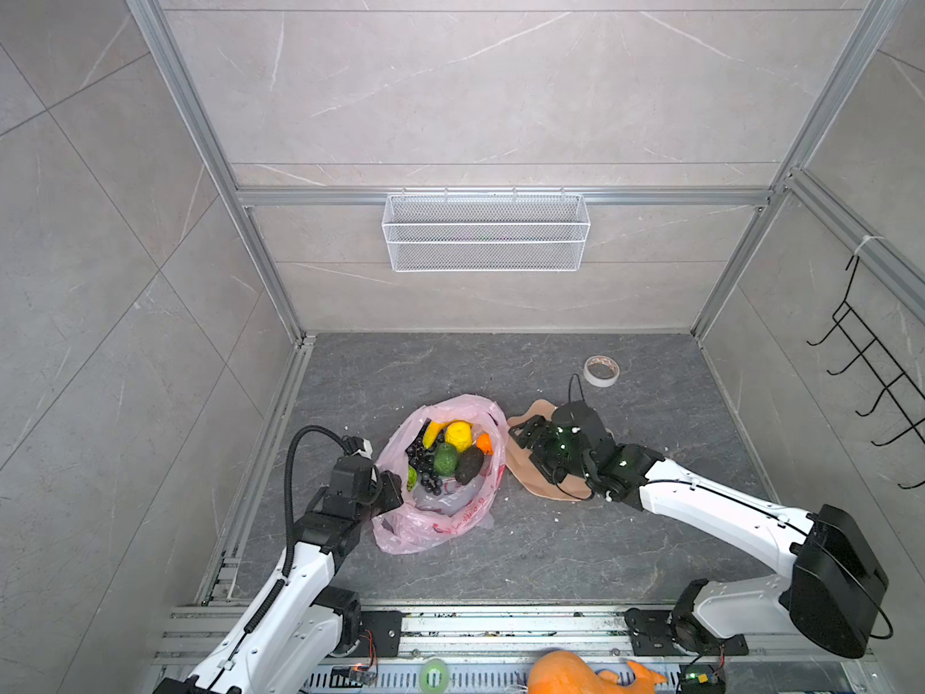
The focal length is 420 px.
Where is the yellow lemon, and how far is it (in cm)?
(460, 433), 95.5 cm
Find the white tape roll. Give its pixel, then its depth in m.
(593, 379), 1.109 m
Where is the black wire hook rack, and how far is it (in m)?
(905, 395), 0.683 m
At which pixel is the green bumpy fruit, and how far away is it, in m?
(446, 458), 0.913 m
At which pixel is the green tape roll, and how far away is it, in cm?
(434, 676), 71.7 cm
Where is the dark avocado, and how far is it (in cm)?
(470, 461), 92.2 cm
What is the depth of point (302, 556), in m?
0.55
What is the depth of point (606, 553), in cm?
84.9
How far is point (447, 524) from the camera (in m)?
0.84
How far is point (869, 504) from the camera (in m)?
0.74
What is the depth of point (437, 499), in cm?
91.0
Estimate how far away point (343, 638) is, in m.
0.66
